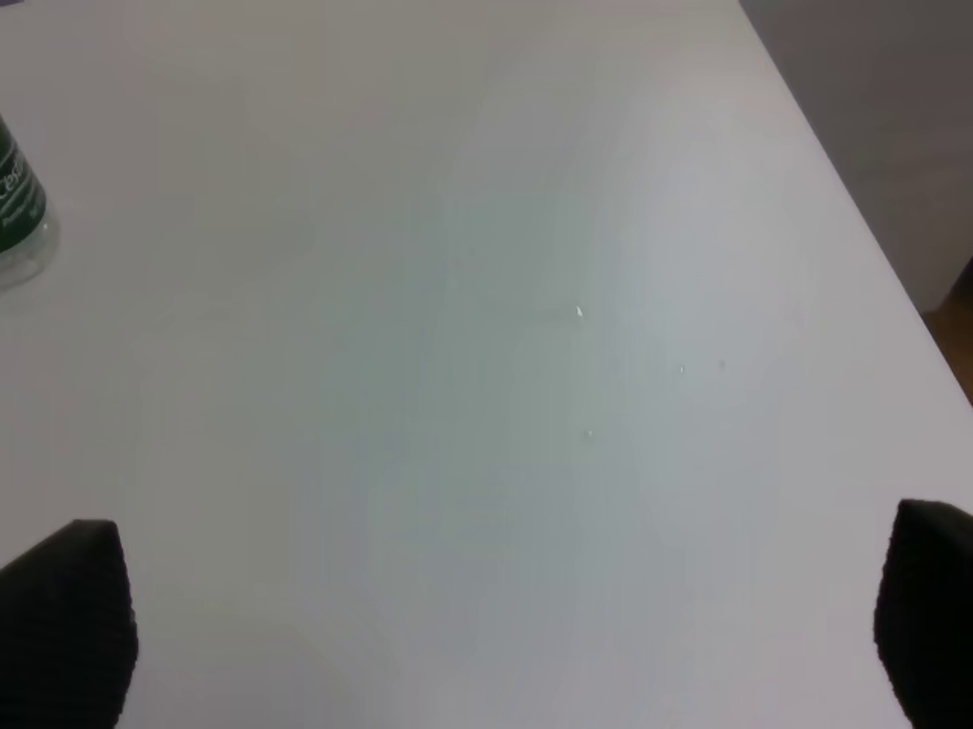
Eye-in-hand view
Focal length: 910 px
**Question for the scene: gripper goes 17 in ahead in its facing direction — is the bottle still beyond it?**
No

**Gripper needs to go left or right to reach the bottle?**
left

